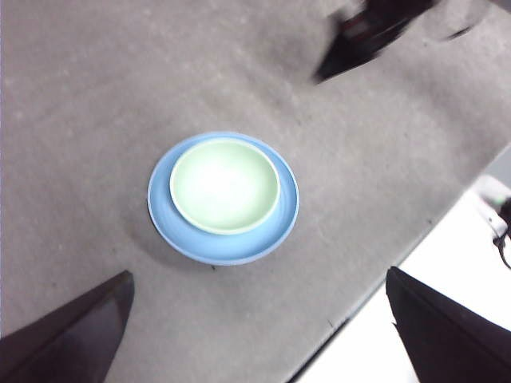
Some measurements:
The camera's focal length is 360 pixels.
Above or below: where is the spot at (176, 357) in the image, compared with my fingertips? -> below
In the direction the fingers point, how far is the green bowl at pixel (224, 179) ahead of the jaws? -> 38.5 centimetres
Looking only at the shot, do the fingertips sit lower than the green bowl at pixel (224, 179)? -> yes
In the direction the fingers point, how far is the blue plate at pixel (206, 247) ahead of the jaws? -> 30.1 centimetres
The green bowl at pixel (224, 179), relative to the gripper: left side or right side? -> left
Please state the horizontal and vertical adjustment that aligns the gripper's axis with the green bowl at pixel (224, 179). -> 5.4 centimetres to the left / 9.4 centimetres down
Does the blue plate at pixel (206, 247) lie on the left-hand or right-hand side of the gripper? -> left
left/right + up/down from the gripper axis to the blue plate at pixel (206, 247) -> 7.1 centimetres to the left / 15.7 centimetres down
